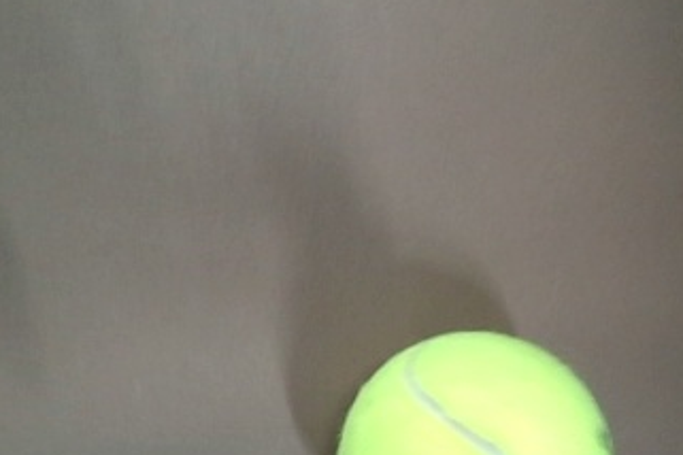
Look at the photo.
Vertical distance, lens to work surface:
0.22 m
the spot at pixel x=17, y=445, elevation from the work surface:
0.00 m
